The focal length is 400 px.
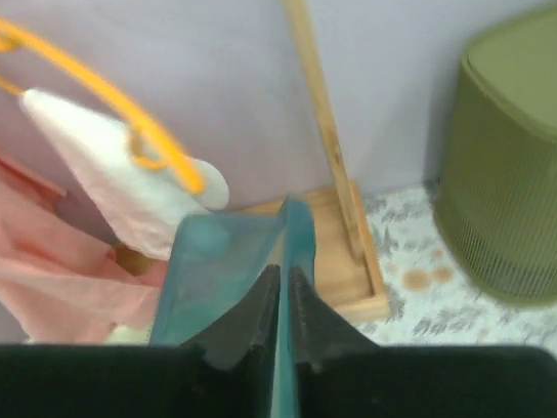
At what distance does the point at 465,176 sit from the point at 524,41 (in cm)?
15.5

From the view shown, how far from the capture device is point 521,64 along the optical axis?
1.277 feet

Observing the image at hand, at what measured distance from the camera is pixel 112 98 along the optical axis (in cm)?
29.2

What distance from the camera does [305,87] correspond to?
54.2 centimetres

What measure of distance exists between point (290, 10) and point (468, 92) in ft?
0.68

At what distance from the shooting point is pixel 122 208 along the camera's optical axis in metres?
0.37

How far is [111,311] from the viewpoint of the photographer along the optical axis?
0.41 meters

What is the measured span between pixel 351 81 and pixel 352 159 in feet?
0.48

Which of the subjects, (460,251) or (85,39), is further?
(460,251)

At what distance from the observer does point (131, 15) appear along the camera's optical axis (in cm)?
45.9

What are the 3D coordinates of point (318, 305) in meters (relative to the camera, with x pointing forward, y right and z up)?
(0.102, 0.011, -0.025)

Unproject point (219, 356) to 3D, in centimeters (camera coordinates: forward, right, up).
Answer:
(7.1, -1.1, -2.6)

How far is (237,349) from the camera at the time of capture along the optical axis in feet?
0.24

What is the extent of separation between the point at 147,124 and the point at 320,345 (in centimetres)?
25.5

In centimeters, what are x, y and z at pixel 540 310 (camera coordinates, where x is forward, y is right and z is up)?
(52.4, 35.9, -13.9)

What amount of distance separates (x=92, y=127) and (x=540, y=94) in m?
0.40

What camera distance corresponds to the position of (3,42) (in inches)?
13.28

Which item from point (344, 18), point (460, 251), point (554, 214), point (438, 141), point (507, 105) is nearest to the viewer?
point (507, 105)

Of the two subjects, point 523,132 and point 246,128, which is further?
point 246,128

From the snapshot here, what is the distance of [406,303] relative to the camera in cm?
58.6

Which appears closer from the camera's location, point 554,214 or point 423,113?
point 554,214

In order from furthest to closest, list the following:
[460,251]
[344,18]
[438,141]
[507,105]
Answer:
[438,141]
[460,251]
[344,18]
[507,105]

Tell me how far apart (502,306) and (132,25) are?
600 mm
